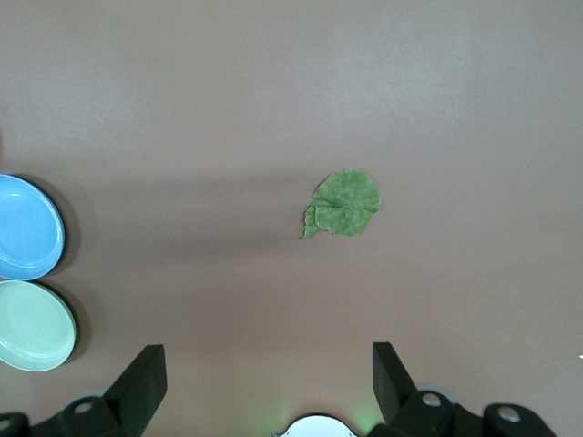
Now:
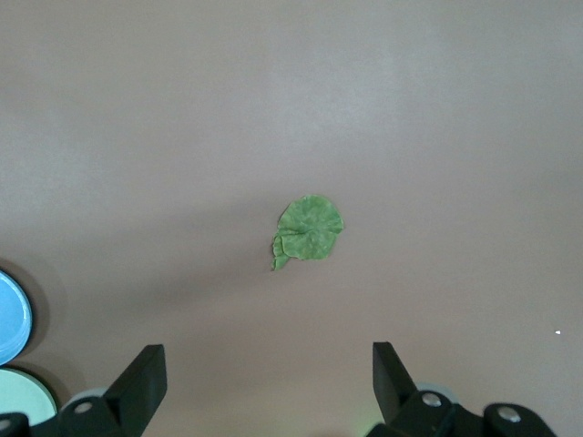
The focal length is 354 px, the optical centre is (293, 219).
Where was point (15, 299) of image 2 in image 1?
[51, 221]
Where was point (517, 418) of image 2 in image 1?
on the gripper
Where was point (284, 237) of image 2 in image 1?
[318, 207]
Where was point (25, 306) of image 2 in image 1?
[59, 229]
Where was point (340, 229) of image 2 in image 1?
[376, 210]
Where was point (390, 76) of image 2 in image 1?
[462, 56]
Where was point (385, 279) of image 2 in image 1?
[412, 268]
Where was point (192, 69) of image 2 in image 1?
[255, 17]
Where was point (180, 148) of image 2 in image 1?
[229, 99]
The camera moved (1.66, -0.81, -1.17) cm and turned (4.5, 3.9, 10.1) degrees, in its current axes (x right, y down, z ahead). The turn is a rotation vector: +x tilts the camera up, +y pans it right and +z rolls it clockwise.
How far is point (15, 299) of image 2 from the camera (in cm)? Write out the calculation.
In image 1: (51, 221)
Lens distortion: small
Corrected for the turn = (51, 221) rotated by (-4.5, -3.9, -10.1) degrees = (19, 297)
Shift in x = 19 - 15 = 4 px, too small to triangulate
Depth ≈ 60.2 cm
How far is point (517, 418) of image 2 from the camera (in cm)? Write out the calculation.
In image 1: it moves with the camera, so can't triangulate
Depth ≈ 9.2 cm
